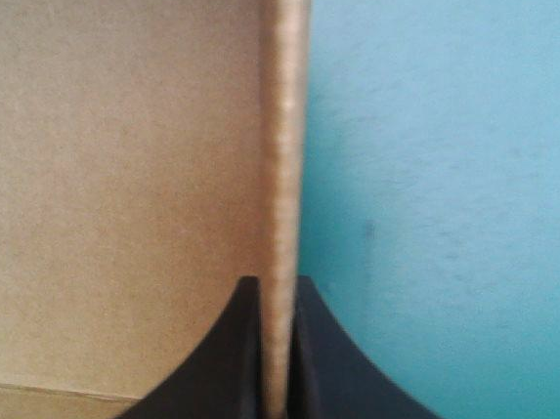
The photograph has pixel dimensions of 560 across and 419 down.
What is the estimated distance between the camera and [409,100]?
257mm

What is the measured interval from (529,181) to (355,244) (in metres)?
0.10

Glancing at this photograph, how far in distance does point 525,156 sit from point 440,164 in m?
0.04

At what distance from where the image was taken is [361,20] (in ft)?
0.83

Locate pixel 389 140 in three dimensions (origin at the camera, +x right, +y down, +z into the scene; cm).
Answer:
(5.9, -3.8, 26.0)

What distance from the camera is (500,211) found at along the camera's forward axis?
0.26 metres

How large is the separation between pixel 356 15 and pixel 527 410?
0.23 meters

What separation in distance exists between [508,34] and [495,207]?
90mm

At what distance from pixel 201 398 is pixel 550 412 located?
26.6 centimetres

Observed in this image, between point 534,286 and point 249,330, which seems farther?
point 534,286

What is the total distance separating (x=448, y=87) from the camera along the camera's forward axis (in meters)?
0.26

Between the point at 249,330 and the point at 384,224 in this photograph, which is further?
the point at 384,224

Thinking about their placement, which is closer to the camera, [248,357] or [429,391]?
[248,357]

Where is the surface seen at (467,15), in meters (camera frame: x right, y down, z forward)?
(0.097, -0.101, 0.250)

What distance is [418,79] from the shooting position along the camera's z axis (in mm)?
256

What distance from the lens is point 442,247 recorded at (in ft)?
0.87

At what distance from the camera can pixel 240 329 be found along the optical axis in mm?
92

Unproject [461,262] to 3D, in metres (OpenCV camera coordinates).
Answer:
(0.098, 0.028, 0.266)

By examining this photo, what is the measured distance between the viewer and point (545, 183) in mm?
258

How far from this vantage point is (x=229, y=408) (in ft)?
0.22
